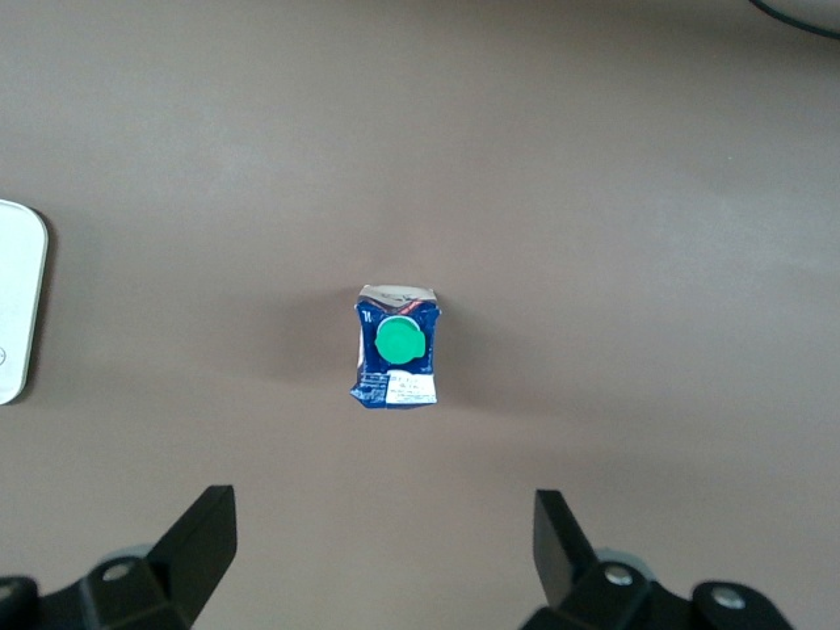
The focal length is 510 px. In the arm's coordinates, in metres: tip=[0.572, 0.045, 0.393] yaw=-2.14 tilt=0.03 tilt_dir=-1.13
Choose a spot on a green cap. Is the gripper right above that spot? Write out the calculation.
Green cap: pixel (400, 340)
Where the gripper would land: (401, 376)
Offset right in the picture ≈ 0.000 m
Offset up in the picture ≈ 0.026 m
Picture right, in the arm's axes = (cos(yaw), sin(yaw)) = (cos(-2.14), sin(-2.14)) = (-0.539, -0.842)
Picture up, in the arm's axes = (-sin(yaw), cos(yaw)) = (0.842, -0.539)
Move = offset right × picture right + offset up × picture up = 0.000 × (-0.539, -0.842) + 0.026 × (0.842, -0.539) = (0.022, -0.014) m
New position = tip + move = (0.572, 0.045) + (0.022, -0.014) = (0.594, 0.031) m
Length of the move = √(0.022² + (-0.014)²) = 0.026 m
Lined up (within 0.02 m)? 0.026 ≥ 0.02, so no
